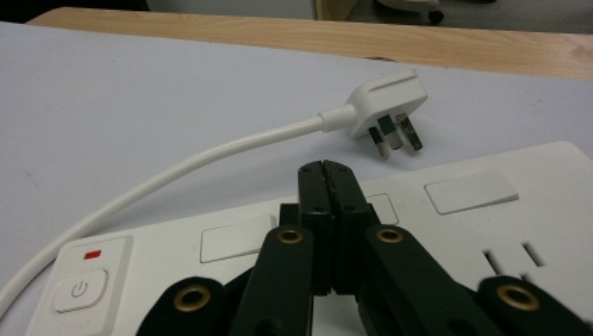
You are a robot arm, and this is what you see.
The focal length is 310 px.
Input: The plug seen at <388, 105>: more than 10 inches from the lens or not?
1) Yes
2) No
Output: 2
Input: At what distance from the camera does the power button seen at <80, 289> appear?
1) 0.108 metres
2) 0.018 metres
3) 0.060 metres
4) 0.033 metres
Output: 1
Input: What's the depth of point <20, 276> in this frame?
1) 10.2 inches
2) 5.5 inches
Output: 2
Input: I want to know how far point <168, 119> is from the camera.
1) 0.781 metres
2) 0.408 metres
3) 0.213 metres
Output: 3
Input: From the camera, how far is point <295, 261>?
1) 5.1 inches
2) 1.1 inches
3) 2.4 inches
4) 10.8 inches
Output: 3
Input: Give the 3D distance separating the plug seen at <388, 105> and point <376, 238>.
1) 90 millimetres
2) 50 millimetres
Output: 1
